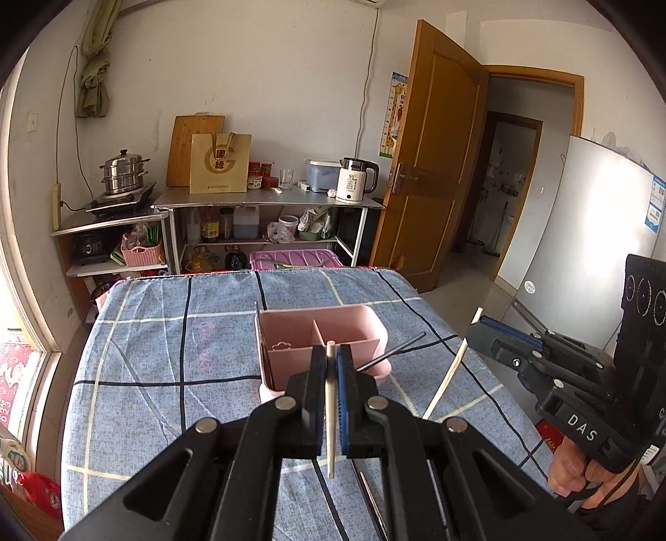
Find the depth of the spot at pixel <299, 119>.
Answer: 1.35 m.
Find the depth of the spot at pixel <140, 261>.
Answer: 1.01 m.
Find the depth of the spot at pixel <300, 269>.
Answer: 0.66 m.
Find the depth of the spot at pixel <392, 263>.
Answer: 1.69 m.
